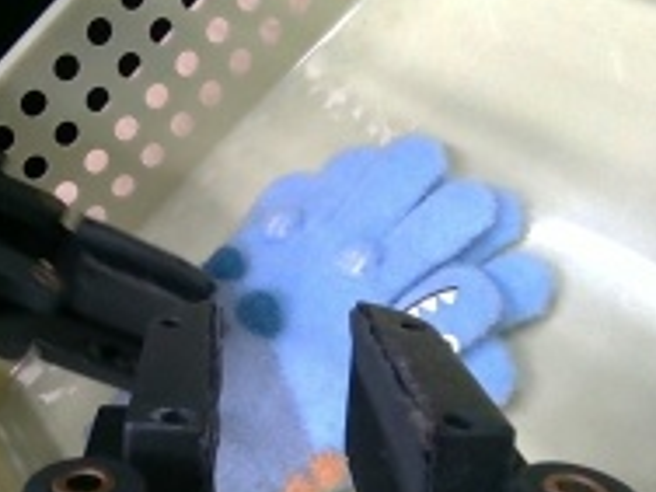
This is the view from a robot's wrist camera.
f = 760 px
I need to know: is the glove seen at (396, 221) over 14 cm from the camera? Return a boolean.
True
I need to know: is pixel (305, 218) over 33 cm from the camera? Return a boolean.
False
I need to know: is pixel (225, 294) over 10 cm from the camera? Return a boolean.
True
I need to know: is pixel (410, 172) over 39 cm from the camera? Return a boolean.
False
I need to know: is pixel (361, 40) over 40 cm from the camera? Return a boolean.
False
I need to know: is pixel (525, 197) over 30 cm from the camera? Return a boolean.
False
